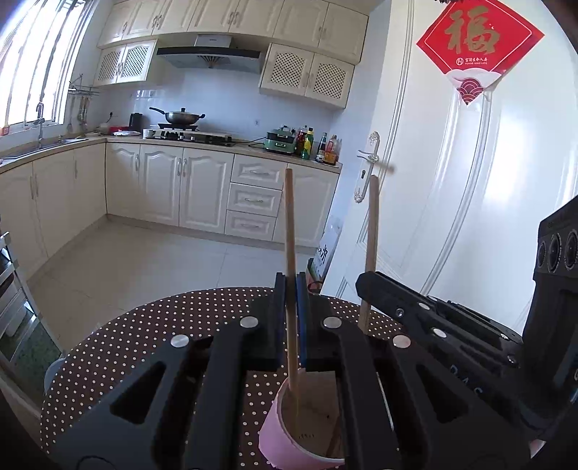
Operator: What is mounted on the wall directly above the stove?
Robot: A range hood is mounted above the stove.
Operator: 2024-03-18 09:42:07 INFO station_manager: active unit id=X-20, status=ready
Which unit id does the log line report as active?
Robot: The log line reports the active unit id as X-20.
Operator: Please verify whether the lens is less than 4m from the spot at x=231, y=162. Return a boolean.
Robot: true
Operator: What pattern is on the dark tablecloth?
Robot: It has a pattern of small, light polka dots.
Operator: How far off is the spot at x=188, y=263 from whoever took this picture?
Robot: 1.40m
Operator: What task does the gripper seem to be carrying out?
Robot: Putting sticks into a cup
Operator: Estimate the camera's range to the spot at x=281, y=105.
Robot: 1.84m
